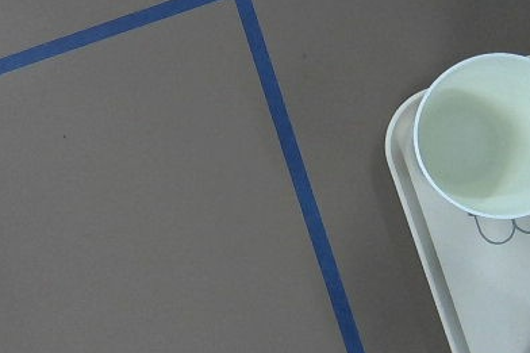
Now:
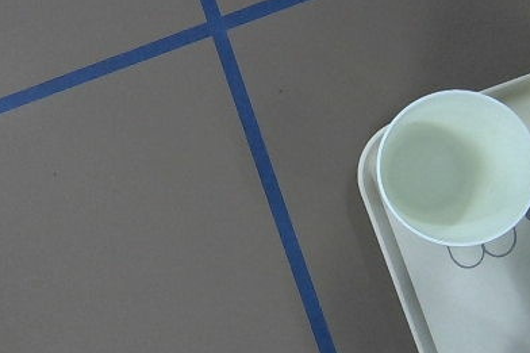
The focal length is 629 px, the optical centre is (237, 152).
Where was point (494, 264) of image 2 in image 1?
[524, 240]
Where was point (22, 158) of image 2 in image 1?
[30, 120]
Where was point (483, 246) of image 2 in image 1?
[513, 222]
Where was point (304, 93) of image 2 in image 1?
[330, 58]
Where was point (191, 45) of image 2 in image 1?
[211, 4]
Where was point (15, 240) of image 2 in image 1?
[22, 205]
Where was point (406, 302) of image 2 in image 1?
[432, 278]
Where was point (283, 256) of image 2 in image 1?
[303, 227]
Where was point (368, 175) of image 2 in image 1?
[396, 144]
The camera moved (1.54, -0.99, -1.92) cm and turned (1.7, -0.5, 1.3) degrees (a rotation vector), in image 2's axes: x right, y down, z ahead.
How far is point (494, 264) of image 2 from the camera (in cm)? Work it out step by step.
Match in image 1: (524, 240)
Lens distortion: small
Without the rotation = (524, 240) rotated by (-1.7, 0.5, -1.3) degrees = (534, 253)
Disparity in x = 534 − 494 = 40 px
Pixels from centre = 534 − 237 = 297 px
Depth = (focal length × move right − pixels from centre × move ahead) / disparity = (629 × 1.54 − 297 × (-1.92)) / 40 = (968.66 − (-570.24)) / 40 = 1538.9 / 40 = 38.5 cm
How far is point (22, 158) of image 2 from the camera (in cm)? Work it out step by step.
Match in image 1: (30, 120)
Lens distortion: small
Without the rotation = (30, 120) rotated by (-1.7, 0.5, -1.3) degrees = (36, 143)
Disparity in y = 143 − 158 = -15 px
Pixels from centre = 143 − 152 = -9 px
Depth = (focal length × move down − pixels from centre × move ahead) / disparity = (629 × (-0.99) − (-9) × (-1.92)) / (-15) = (-622.71 − 17.28) / (-15) = -639.99 / (-15) = 42.7 cm
